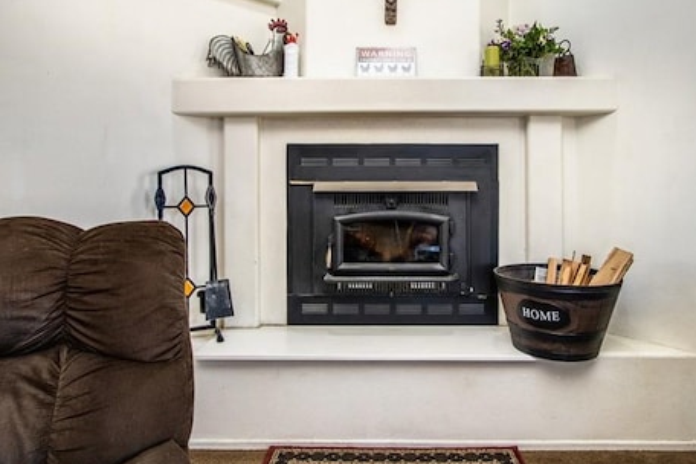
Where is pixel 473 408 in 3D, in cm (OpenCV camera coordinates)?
(52, 72, 197)

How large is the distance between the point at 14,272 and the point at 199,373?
41.7 inches

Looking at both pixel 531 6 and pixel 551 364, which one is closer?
pixel 551 364

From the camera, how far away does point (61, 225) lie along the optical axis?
4.12 feet

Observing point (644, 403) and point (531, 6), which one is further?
point (531, 6)

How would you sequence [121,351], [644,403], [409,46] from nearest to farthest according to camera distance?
[121,351]
[644,403]
[409,46]

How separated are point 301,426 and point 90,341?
1130 mm

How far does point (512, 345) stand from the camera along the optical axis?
2.04 metres

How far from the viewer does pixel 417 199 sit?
2.34 metres

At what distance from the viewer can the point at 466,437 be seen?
198 centimetres

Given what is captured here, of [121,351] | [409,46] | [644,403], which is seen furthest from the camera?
[409,46]

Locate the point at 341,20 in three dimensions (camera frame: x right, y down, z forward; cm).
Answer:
(-3, -105, 231)

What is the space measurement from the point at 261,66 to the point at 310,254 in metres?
0.94

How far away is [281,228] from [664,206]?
1.78m

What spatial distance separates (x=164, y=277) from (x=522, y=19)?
2.25 m

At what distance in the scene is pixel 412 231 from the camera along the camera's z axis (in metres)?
2.35

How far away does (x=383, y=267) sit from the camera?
231 centimetres

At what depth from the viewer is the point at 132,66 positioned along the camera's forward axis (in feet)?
7.08

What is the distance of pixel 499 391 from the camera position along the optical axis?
196cm

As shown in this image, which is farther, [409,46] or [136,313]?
[409,46]

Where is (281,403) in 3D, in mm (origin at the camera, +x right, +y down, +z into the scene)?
(-263, 697, 2047)

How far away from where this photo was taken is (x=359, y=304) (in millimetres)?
2413

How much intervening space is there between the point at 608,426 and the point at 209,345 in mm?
1689
